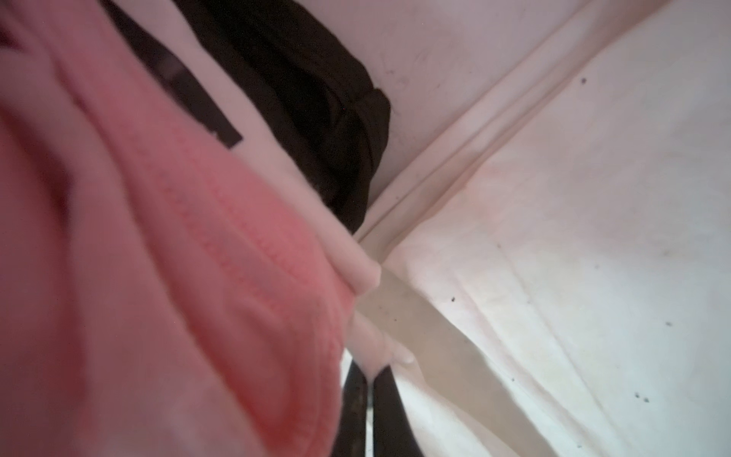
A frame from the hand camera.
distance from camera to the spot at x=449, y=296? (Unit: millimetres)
126 millimetres.
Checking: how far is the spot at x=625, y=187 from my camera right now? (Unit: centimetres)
9.8 centimetres.
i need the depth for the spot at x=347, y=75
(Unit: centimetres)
9.1 centimetres.
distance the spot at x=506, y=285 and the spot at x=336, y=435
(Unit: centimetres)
9.5 centimetres.
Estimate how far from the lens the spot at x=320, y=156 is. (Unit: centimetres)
9.1 centimetres.
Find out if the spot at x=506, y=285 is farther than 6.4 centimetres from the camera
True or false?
True.
